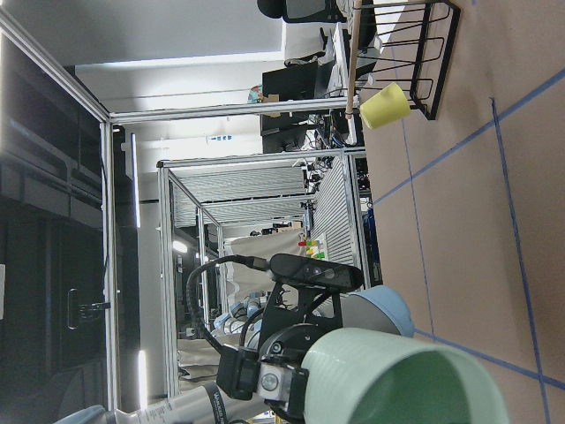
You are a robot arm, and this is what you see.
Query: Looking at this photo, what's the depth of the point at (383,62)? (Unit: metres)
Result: 1.193 m.
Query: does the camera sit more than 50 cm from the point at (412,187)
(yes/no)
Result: Yes.
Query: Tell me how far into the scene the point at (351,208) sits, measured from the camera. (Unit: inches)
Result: 82.8 in.
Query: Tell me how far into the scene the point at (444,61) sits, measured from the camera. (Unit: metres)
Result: 0.794 m.
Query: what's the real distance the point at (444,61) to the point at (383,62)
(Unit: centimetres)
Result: 42.4 cm.
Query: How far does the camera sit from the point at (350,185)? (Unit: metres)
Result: 2.116 m.
